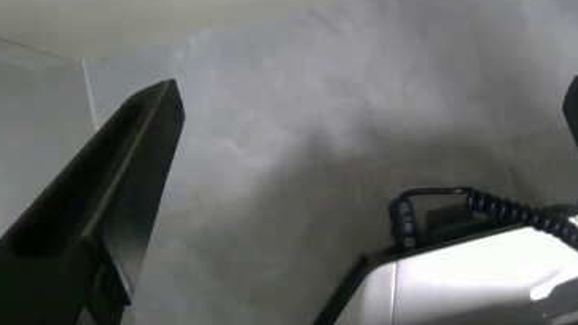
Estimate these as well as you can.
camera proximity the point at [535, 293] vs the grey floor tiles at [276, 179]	The point at [535, 293].
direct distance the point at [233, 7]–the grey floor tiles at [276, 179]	0.241m.
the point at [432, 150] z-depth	0.697m.
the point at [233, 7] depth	0.610m.
